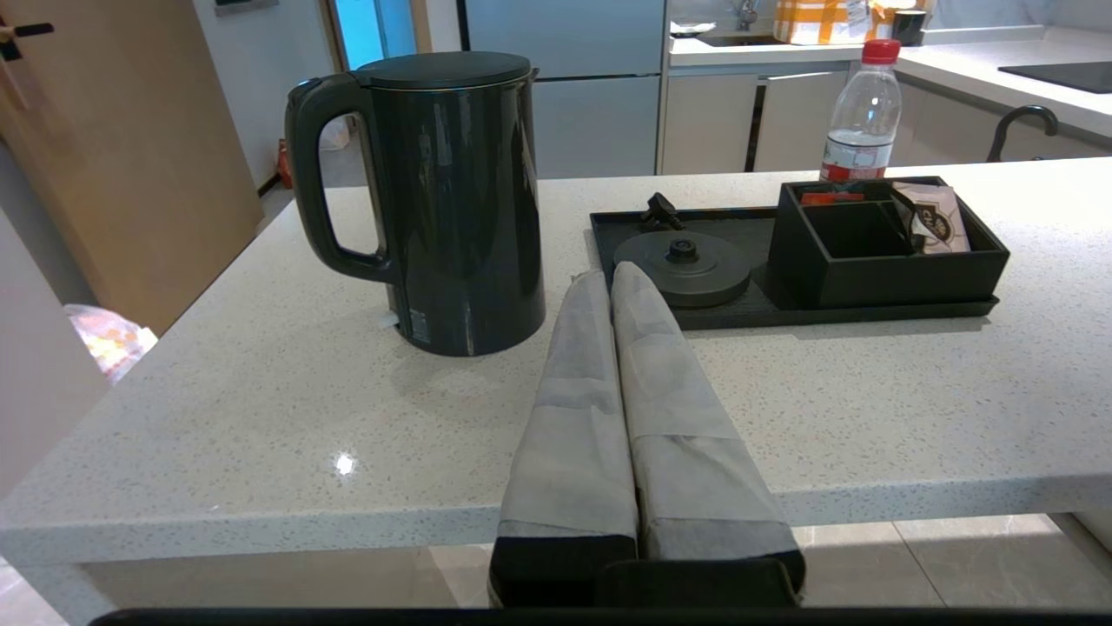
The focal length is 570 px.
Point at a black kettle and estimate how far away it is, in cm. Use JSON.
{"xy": [441, 103], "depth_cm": 38.9}
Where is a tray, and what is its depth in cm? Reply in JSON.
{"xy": [766, 307], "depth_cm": 55.7}
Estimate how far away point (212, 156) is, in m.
2.656
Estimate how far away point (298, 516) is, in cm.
37.1
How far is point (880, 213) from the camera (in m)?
0.561
